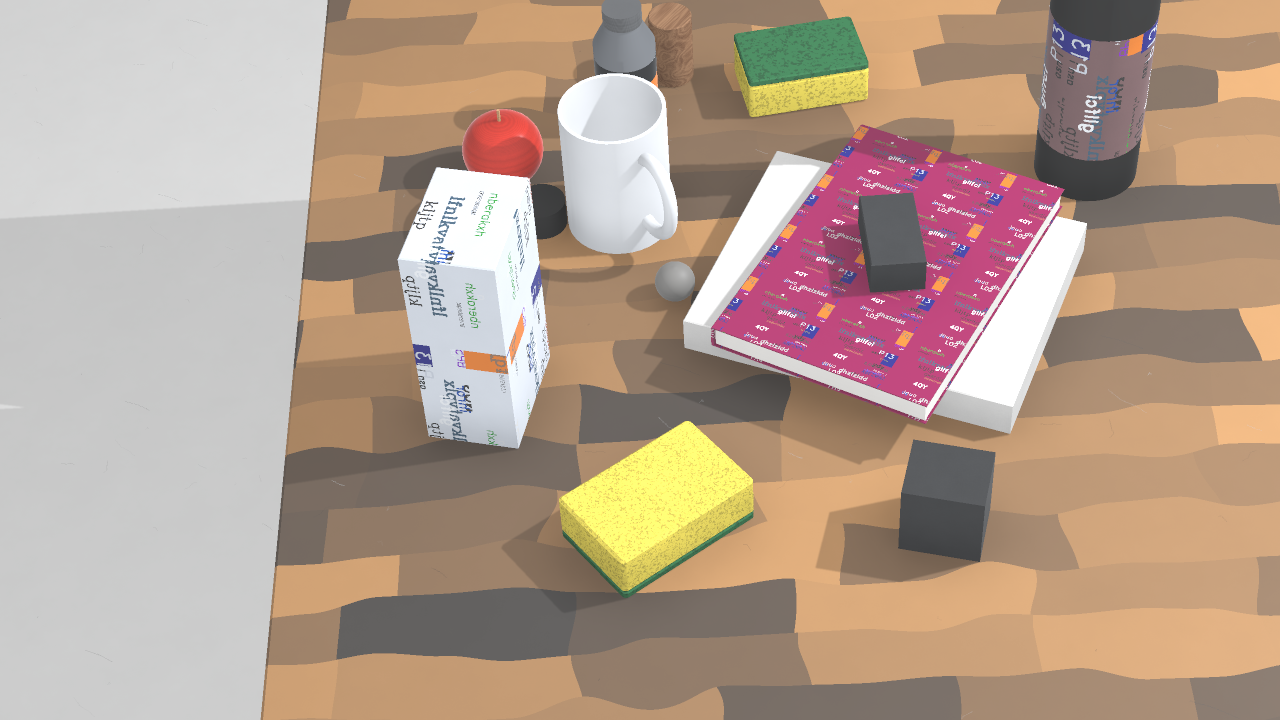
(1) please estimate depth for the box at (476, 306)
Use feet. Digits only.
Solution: 4.8
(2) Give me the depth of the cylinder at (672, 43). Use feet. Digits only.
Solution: 5.8
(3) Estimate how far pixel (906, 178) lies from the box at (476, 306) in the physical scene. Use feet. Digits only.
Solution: 1.2
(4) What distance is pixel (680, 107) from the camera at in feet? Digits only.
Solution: 5.9
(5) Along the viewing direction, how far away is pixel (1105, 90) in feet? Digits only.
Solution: 5.3
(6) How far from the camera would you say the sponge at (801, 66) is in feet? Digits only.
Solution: 5.8
